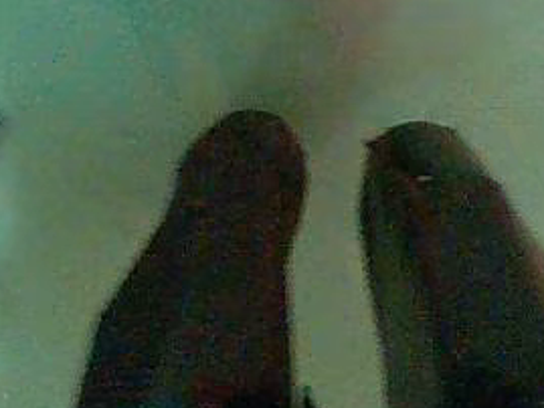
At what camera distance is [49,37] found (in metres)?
0.090

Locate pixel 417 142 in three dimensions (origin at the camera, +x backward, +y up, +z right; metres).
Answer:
(-0.089, 0.007, 0.016)

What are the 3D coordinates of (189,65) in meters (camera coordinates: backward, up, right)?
(-0.096, 0.016, -0.010)

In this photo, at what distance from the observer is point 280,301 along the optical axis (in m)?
0.070

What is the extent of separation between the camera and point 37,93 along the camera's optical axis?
9.3 cm

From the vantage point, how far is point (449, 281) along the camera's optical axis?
7.1 cm

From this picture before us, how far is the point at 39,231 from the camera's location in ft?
0.333

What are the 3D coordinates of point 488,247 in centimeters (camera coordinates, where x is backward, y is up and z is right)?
(-7.3, -0.4, 1.9)

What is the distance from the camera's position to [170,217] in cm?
7.9

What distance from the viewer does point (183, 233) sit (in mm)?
75

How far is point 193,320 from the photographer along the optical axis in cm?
6.7

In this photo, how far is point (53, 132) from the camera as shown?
0.096 meters
